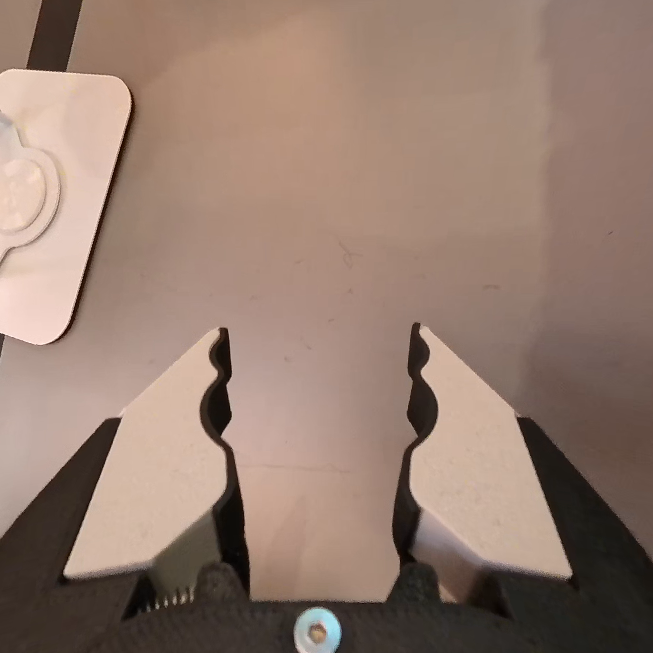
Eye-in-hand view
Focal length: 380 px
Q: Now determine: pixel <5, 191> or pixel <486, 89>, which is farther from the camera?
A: pixel <5, 191>
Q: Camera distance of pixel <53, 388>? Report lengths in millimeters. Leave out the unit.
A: 299
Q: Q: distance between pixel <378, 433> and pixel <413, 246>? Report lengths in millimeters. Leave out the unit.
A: 120
